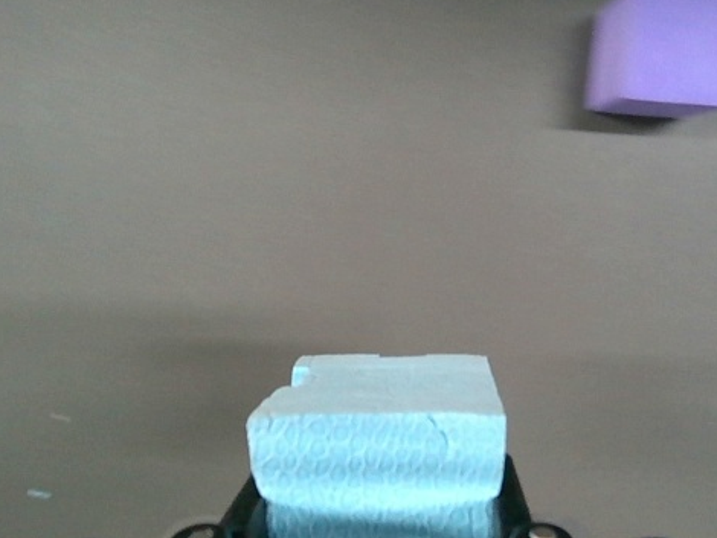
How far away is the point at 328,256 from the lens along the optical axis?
39.0 cm

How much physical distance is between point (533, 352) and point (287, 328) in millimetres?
165

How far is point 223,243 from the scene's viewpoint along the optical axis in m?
0.40

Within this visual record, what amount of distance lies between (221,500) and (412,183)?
25.9 centimetres

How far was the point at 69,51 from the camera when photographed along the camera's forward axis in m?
0.39

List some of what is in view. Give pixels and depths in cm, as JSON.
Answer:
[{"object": "purple block", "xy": [668, 49], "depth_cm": 29.8}, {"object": "blue block", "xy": [380, 502], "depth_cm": 13.4}]

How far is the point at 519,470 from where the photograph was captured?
15.69 inches

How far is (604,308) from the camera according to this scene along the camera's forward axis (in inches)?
14.86

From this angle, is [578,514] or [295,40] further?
[578,514]

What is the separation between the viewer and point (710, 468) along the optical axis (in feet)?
1.26

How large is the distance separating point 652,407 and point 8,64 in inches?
18.69

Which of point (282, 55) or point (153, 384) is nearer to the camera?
point (282, 55)

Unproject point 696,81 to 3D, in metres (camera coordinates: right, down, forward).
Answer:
(0.179, -0.100, 0.299)

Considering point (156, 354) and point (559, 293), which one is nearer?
point (559, 293)

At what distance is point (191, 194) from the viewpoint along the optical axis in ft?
1.29

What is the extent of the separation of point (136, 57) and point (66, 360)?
207mm

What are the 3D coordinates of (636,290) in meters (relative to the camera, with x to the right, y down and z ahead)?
(0.184, 0.014, 0.374)

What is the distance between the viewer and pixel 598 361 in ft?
1.26
